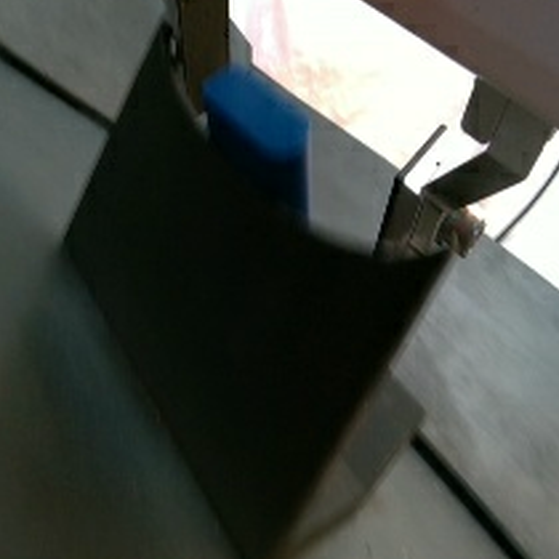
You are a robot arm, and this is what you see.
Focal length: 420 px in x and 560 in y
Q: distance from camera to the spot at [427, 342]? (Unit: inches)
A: 13.5 inches
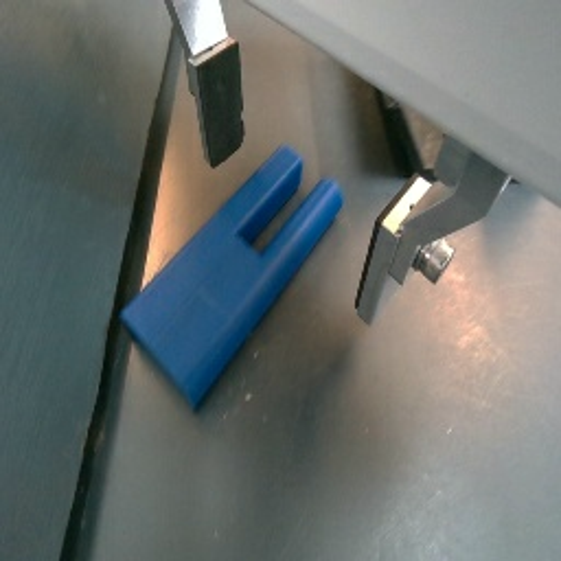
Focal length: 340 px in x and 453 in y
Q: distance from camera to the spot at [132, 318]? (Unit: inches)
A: 5.0 inches
